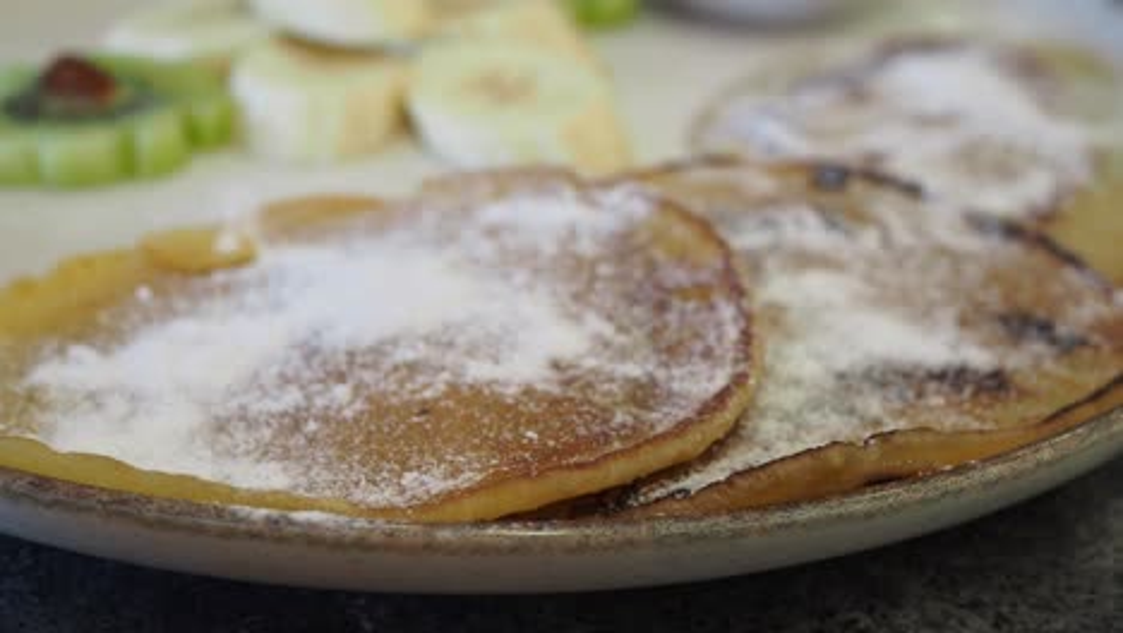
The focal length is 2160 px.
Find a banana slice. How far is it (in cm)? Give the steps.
Location: (514, 109)
Edges: (411, 85), (625, 133)
Apparent size = sqrt((625 - 411)**2 + (133 - 85)**2) = 219 px
Physical size ~ 3.5 cm
Distance = focal length * physical size / apparent size = 2160 * 3.5 / 219 = 34.5 cm
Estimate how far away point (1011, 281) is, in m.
0.27
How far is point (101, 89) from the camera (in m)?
0.33
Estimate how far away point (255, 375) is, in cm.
24.2
